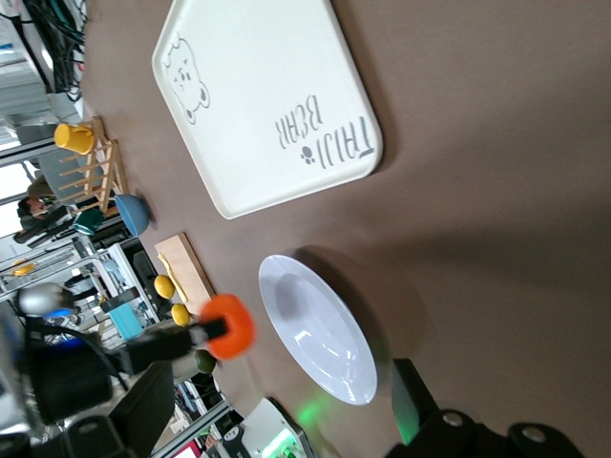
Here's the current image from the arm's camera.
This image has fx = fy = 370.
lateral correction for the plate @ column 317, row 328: right
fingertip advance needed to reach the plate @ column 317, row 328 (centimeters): 34.6
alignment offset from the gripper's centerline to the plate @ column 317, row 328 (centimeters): right: 2.7, down: 12.0
